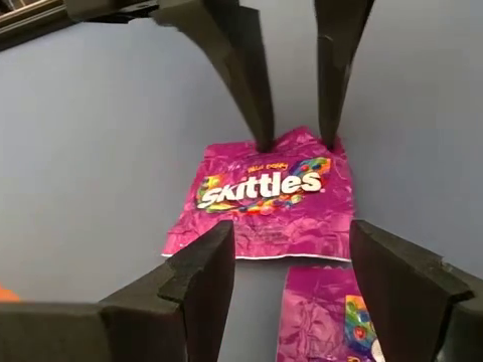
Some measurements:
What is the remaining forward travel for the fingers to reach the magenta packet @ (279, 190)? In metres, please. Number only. 0.042
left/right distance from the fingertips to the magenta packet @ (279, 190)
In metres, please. 0.003 left
